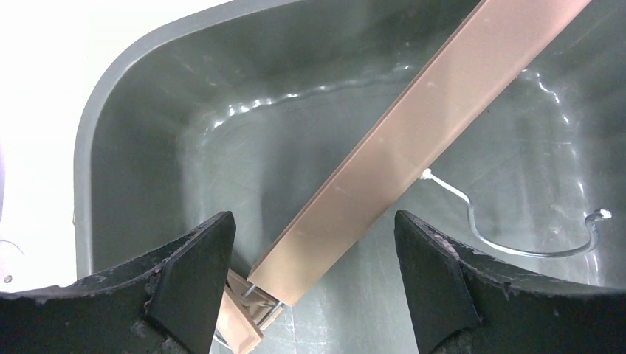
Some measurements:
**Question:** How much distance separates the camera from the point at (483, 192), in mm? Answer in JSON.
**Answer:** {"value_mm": 165}

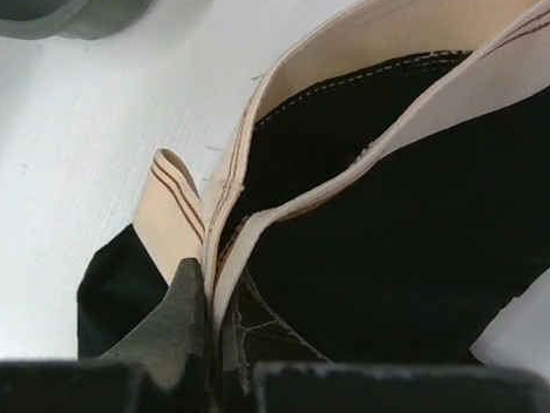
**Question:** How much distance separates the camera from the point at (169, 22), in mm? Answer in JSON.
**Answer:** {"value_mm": 293}

